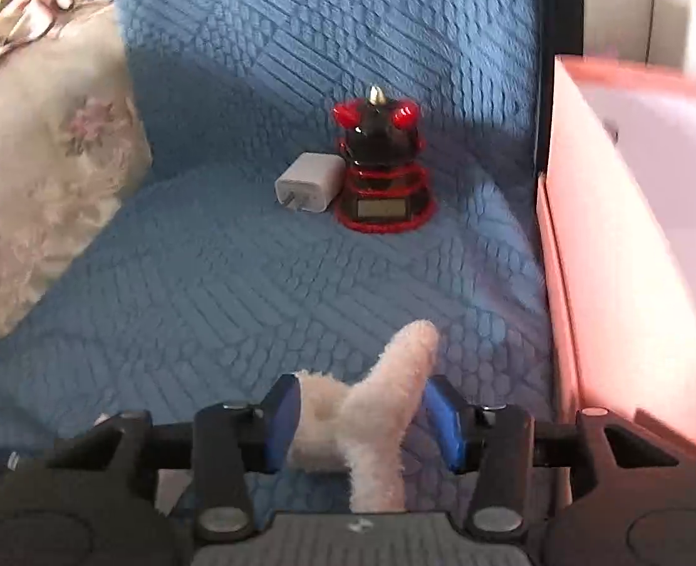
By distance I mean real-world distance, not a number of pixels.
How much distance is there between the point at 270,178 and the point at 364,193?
0.11m

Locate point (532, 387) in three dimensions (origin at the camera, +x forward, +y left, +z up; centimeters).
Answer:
(21.1, -9.0, -5.2)

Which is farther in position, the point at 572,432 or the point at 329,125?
the point at 329,125

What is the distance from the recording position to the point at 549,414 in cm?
19.9

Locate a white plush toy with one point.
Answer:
(377, 407)

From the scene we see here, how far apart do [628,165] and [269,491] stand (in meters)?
0.29

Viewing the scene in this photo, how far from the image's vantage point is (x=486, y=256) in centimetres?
29.1

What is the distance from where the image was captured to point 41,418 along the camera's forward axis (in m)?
0.23

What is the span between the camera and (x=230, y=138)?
396 mm

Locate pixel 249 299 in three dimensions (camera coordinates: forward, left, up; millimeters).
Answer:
(288, 62, -11)

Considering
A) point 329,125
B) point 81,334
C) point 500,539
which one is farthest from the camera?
point 329,125

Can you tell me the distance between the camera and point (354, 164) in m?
0.32

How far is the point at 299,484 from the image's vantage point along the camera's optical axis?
192mm

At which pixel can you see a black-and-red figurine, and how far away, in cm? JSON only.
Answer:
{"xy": [383, 169], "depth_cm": 31.7}

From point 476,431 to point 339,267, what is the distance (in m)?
0.22

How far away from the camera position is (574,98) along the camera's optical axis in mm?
199

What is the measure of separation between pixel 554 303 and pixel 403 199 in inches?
5.20

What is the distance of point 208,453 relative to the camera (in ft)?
0.24

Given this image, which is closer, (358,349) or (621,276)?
(621,276)
